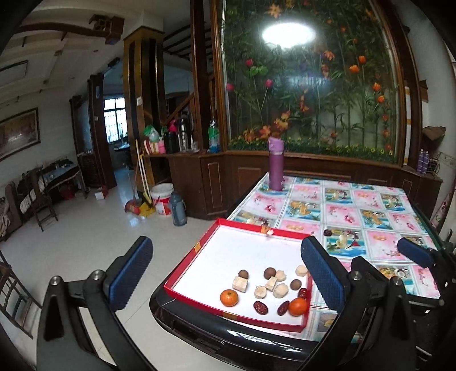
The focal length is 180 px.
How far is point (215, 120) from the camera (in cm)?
162.6
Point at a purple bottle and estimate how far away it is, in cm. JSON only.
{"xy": [275, 165], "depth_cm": 70.0}
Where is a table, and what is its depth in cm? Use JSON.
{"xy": [370, 217], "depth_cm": 46.1}
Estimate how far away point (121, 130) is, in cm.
477.3
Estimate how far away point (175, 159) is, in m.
1.753
